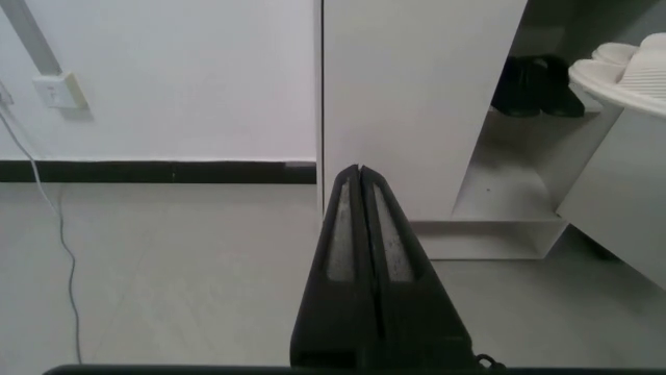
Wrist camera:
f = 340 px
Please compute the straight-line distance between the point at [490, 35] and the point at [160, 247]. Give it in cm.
65.9 cm

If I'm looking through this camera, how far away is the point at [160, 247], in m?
0.674 m

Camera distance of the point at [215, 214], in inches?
29.2 in

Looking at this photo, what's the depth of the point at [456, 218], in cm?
58.1 cm

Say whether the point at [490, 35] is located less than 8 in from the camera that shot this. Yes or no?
No

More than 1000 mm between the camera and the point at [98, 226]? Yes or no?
No

